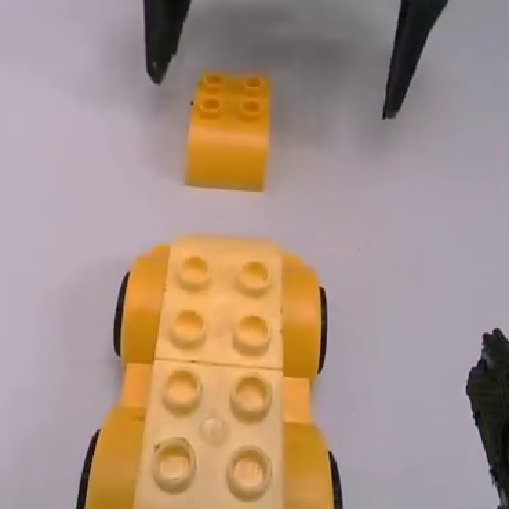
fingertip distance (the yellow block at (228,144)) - 13 cm
